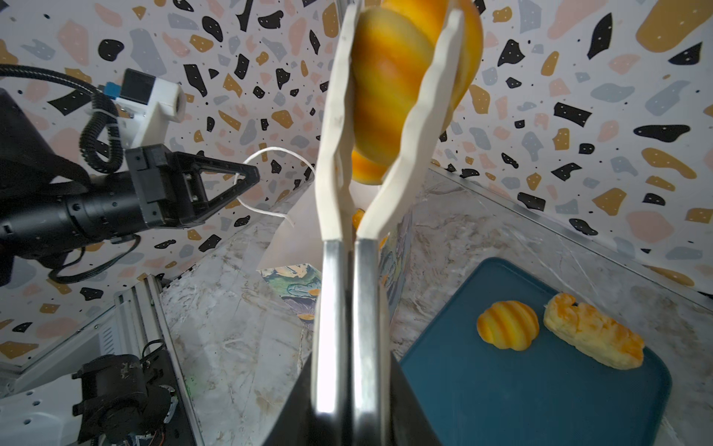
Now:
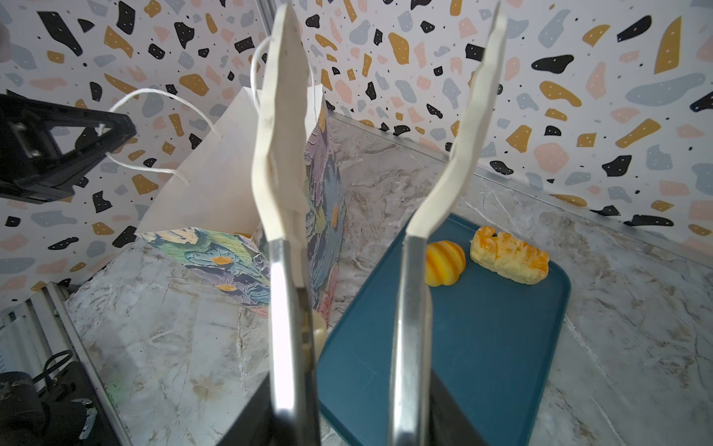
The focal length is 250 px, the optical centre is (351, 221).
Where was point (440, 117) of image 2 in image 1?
[515, 167]
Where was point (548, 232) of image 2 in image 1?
[641, 310]
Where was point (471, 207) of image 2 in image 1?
[546, 267]
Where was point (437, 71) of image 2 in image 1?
[518, 124]
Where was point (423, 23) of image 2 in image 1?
[509, 80]
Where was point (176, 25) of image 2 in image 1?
[277, 70]
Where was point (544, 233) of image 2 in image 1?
[636, 311]
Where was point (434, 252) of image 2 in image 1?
[504, 312]
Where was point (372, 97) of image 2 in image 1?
[442, 139]
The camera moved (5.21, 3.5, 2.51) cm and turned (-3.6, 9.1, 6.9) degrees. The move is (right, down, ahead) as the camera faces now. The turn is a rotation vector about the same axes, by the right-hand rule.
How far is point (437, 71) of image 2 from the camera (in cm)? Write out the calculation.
Same point in image 1: (518, 124)
Lens distortion: small, but non-square pixels can throw off triangulation
Depth ≈ 48.6 cm
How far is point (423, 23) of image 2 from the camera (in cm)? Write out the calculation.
Same point in image 1: (509, 80)
Lens distortion: small, but non-square pixels can throw off triangulation
Depth ≈ 44.6 cm
